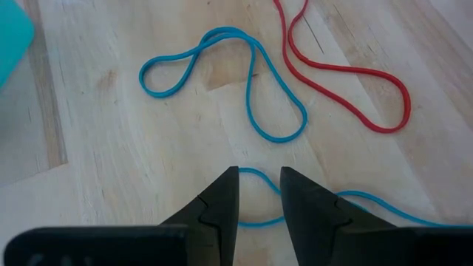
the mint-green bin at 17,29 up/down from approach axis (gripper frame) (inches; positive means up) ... 2.6
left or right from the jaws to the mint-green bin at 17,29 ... left
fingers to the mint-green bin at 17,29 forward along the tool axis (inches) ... 2.4
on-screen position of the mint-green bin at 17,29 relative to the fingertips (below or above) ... above
